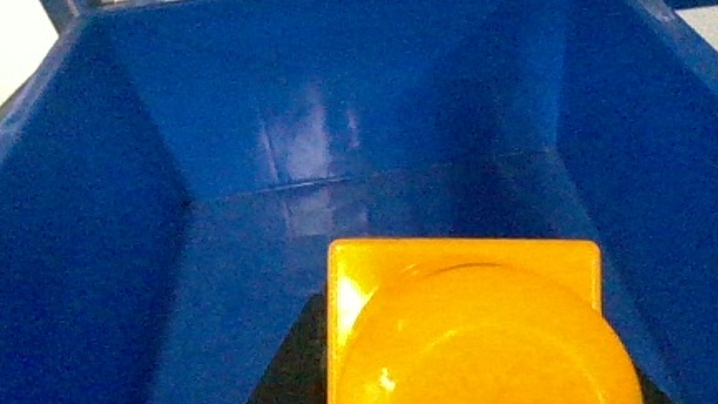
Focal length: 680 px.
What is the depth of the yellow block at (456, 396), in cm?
6.7
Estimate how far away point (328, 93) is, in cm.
49.9
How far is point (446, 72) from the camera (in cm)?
49.3
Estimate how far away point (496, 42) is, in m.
0.481
